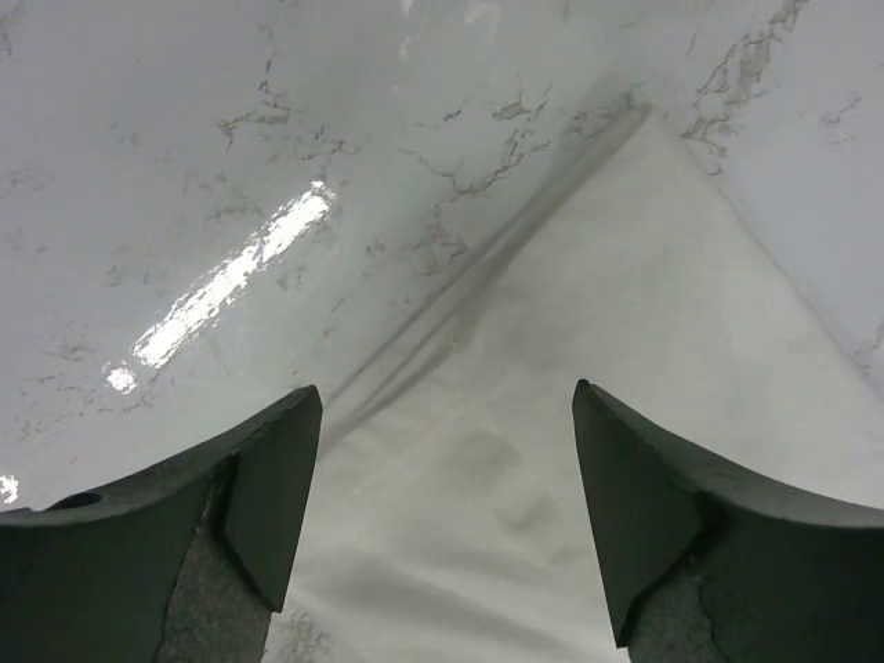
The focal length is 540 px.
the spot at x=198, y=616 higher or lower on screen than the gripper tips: Lower.
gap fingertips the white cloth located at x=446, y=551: 9.7 cm.
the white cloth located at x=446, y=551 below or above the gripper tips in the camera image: Below.
